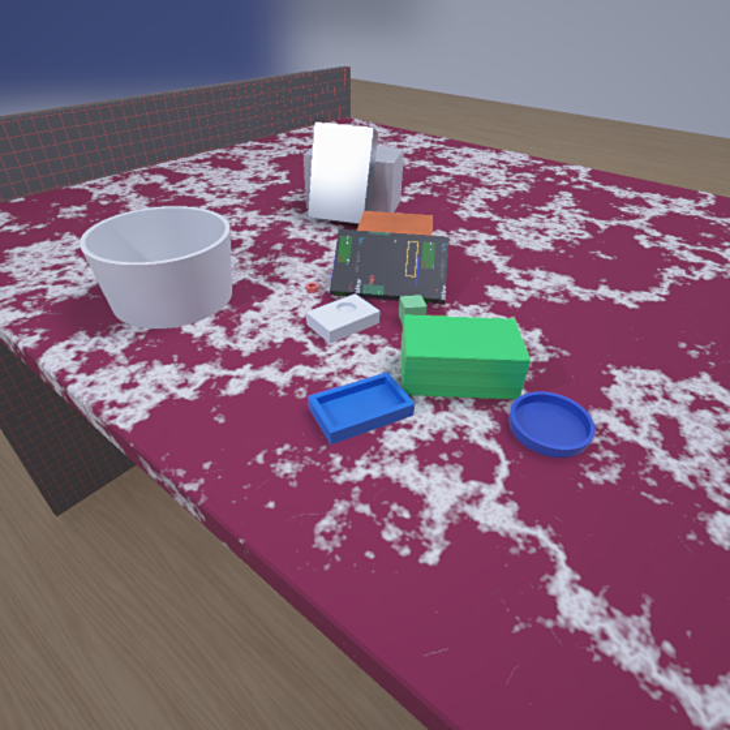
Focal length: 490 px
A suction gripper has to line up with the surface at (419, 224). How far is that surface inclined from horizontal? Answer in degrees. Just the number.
0
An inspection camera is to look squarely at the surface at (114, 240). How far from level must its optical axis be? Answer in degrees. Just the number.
6
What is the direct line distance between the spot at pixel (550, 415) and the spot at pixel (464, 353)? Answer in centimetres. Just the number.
8.6
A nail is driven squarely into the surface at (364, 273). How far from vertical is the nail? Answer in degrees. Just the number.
34
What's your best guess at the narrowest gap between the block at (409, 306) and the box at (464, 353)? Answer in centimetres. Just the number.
4.4
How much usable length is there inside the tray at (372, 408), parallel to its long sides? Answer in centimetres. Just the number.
6.3
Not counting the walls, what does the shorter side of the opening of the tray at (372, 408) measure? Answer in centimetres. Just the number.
3.5
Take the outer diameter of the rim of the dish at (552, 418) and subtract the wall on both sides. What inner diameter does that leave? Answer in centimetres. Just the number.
5.6
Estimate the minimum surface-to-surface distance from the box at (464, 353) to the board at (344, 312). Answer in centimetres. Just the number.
5.1
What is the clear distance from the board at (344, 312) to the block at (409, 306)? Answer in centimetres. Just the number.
2.3
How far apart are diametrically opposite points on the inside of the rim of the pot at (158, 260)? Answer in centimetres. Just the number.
13.0
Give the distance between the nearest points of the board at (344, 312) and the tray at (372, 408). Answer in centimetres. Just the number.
7.4
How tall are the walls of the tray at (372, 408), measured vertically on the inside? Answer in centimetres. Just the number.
0.8
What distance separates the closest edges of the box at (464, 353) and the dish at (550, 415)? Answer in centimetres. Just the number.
0.4
